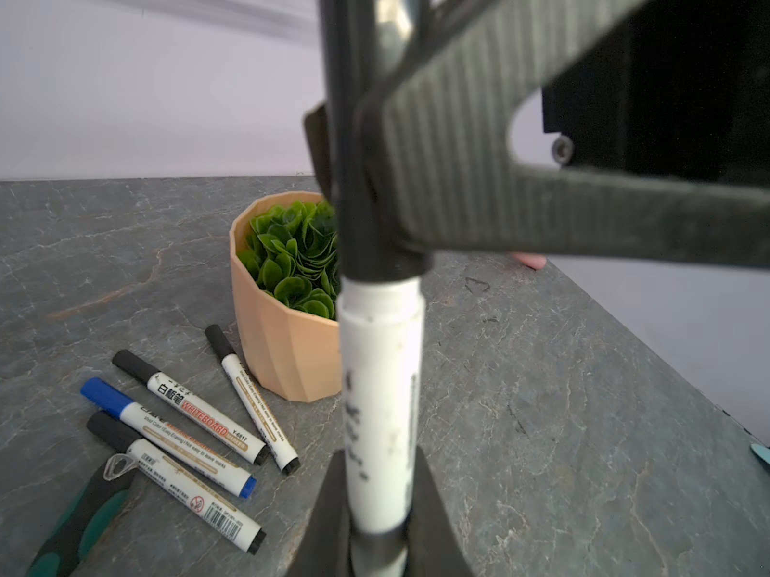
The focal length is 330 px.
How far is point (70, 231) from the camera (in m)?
0.32
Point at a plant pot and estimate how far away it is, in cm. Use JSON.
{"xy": [282, 350], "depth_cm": 21.2}
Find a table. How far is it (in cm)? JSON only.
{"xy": [552, 399], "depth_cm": 37.7}
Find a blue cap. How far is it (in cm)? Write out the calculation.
Pixel: (102, 395)
Edge pixels: (84, 383), (123, 409)
Size in pixels = √((123 - 84)² + (409 - 383)²) = 47 px
Physical size ≈ 3.4 cm
Distance from the camera = focal length × physical size / size in pixels = 330 × 3.4 / 47 = 23.9 cm
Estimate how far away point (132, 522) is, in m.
0.20
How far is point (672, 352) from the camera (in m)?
0.53
